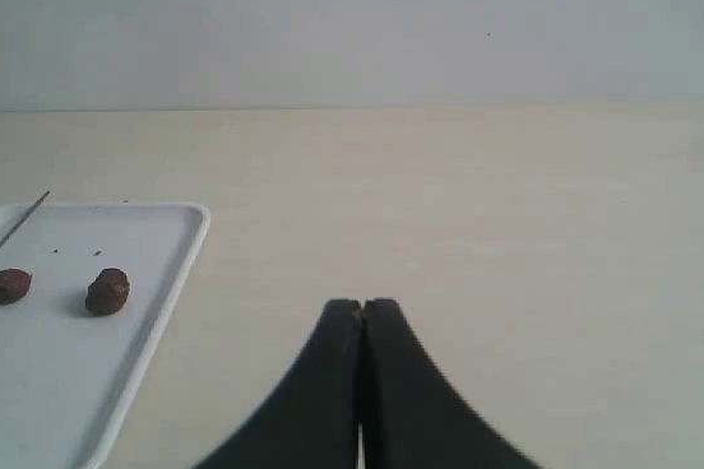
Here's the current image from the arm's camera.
Tell me how the hand must move, in its own frame, to be at the glossy white plastic tray at 51,374. Give it in inches.
Left 7.0 inches, down 6.7 inches, forward 8.2 inches.
